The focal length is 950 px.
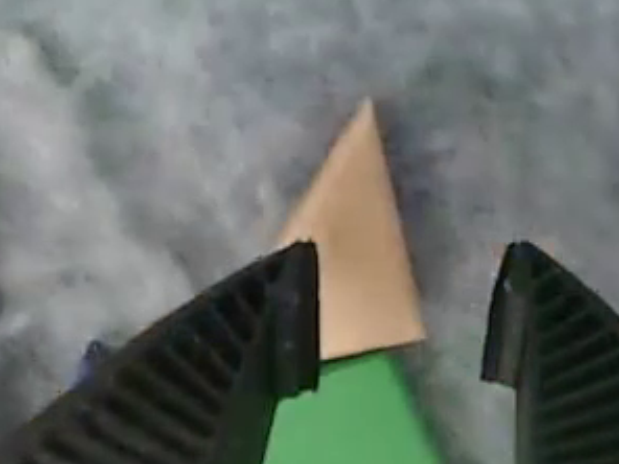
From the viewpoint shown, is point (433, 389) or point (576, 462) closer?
point (576, 462)

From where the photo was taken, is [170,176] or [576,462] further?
[170,176]

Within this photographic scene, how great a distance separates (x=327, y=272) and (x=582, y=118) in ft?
0.14

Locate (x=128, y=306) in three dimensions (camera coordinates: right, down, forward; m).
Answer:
(-0.027, 0.011, 0.145)

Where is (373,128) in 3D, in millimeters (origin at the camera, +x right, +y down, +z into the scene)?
(9, -14, 132)

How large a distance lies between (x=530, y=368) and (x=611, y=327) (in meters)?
0.01

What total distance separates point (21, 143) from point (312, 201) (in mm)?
42

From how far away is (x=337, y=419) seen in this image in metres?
0.14

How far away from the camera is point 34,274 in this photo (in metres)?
0.14

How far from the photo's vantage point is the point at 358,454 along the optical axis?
14.5cm

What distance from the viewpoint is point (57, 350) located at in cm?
14.8

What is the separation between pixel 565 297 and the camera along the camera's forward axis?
11.3 centimetres

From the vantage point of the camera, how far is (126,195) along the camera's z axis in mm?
139

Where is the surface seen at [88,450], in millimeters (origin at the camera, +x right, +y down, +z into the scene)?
(-20, 20, 93)

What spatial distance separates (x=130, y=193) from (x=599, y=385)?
2.80 inches

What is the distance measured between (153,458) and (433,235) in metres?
0.06

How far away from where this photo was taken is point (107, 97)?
0.440 feet

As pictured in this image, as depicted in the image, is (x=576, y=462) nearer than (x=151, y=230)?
Yes

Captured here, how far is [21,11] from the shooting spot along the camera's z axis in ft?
0.43

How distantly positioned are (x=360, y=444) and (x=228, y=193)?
42 millimetres

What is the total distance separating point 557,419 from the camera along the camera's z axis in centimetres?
9.7
